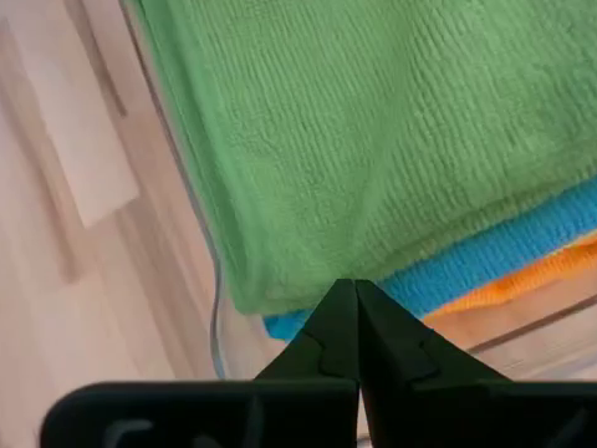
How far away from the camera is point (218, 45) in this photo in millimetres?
150

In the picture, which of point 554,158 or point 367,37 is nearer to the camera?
point 554,158

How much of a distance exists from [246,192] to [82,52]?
22.2cm

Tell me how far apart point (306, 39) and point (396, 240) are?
0.078 metres

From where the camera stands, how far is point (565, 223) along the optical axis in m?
0.106

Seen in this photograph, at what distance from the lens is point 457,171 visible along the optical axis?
11.0 cm

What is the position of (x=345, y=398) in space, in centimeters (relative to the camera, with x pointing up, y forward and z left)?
(-1.5, 3.5, -0.4)

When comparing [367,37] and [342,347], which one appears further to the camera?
[367,37]

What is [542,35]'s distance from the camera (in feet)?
0.355

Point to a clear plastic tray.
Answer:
(215, 326)

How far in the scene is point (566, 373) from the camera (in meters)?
0.172

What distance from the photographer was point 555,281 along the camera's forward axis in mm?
180

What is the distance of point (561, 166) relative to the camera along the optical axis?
0.103 m

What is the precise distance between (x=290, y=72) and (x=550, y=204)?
0.092 m

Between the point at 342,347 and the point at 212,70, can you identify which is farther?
the point at 212,70

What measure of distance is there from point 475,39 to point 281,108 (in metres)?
0.064

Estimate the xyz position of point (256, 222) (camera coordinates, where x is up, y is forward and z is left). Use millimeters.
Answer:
(1, 135, 13)

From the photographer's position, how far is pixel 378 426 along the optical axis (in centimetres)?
7.7
